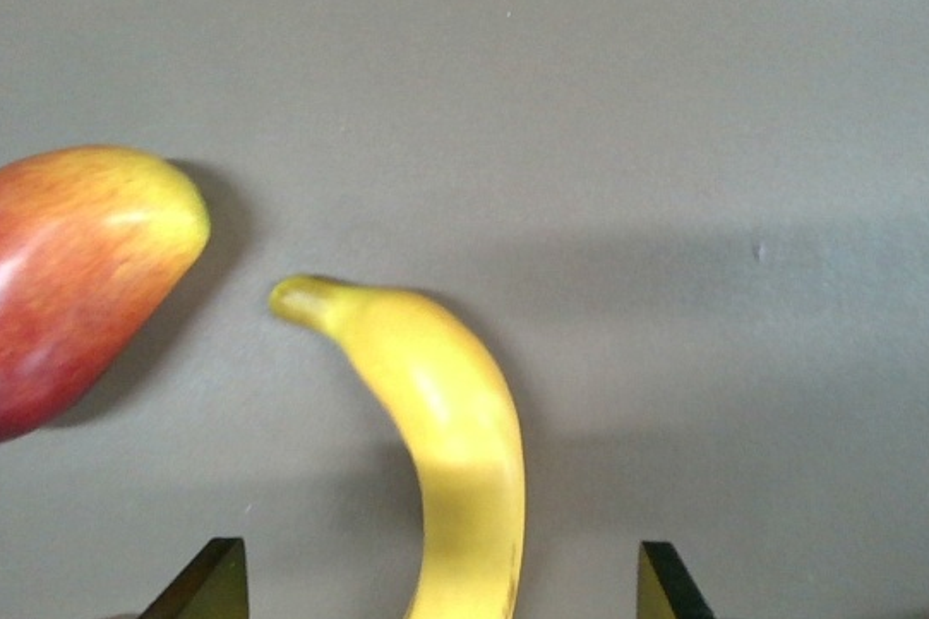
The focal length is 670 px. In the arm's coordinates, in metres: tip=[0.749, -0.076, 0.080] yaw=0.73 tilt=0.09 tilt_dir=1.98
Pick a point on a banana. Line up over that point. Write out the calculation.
Banana: at (451, 475)
Going straight down, the gripper lands at: (447, 524)
Gap right in the image ≈ 0.001 m
Gap up in the image ≈ 0.015 m
Image right, in the arm's axes = (cos(yaw), sin(yaw)) = (cos(0.73), sin(0.73)) = (0.745, 0.667)
Image up, in the arm's axes = (-sin(yaw), cos(yaw)) = (-0.667, 0.745)
Move = gap right × image right + gap up × image up = 0.001 × (0.745, 0.667) + 0.015 × (-0.667, 0.745) = (-0.009, 0.012) m
Goal = tip + move = (0.749, -0.076) + (-0.009, 0.012) = (0.740, -0.064) m
Length of the move = √((-0.009)² + 0.012²) = 0.015 m
Lined up before moving (within 0.02 m)? 0.015 < 0.02, so yes
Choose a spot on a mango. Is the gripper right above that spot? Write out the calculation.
Mango: at (50, 292)
Going straight down, the gripper lands at: (447, 524)
Gap right in the image ≈ -0.111 m
Gap up in the image ≈ 0.074 m
Image right, in the arm's axes = (cos(yaw), sin(yaw)) = (cos(0.73), sin(0.73)) = (0.745, 0.667)
Image up, in the arm's axes = (-sin(yaw), cos(yaw)) = (-0.667, 0.745)
Move = gap right × image right + gap up × image up = -0.111 × (0.745, 0.667) + 0.074 × (-0.667, 0.745) = (-0.132, -0.019) m
Goal = tip + move = (0.749, -0.076) + (-0.132, -0.019) = (0.617, -0.095) m
Length of the move = √((-0.132)² + (-0.019)²) = 0.133 m
Lined up (within 0.02 m)? 0.133 ≥ 0.02, so no
